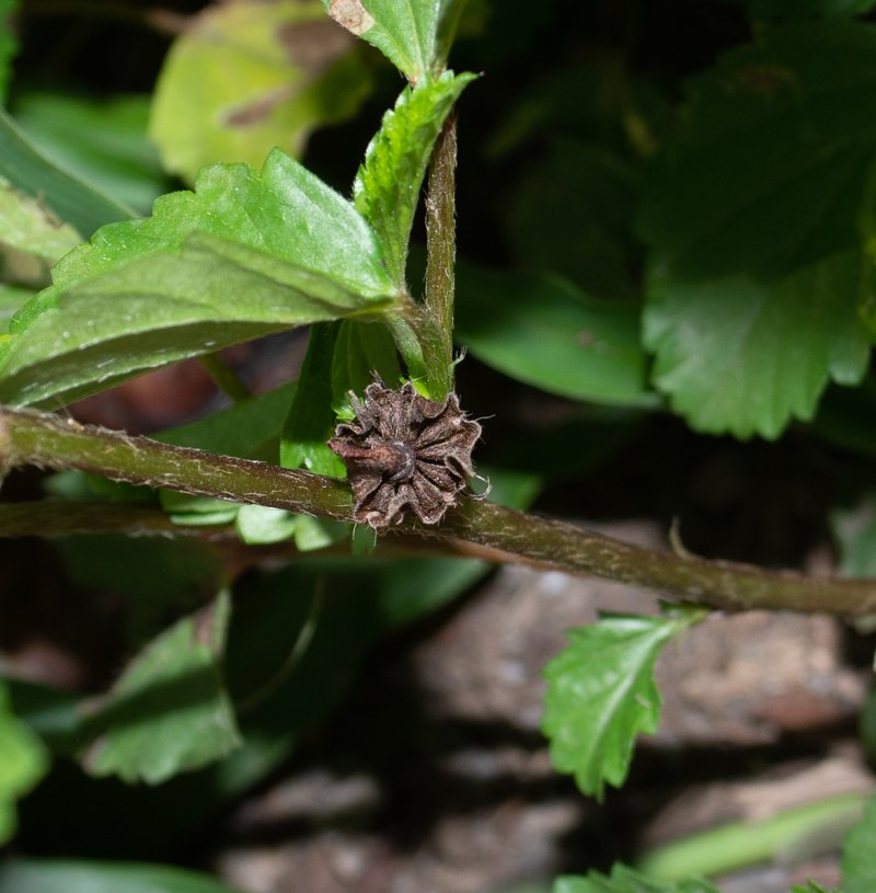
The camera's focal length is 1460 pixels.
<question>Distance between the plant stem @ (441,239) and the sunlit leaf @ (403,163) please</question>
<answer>0.006 metres</answer>
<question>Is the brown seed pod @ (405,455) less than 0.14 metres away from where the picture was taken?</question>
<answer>yes</answer>
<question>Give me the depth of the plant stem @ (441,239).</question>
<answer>0.074 metres</answer>
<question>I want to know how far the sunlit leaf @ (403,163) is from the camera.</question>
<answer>0.069 metres</answer>
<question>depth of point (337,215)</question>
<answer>0.071 metres</answer>
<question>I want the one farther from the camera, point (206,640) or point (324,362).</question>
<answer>point (206,640)</answer>
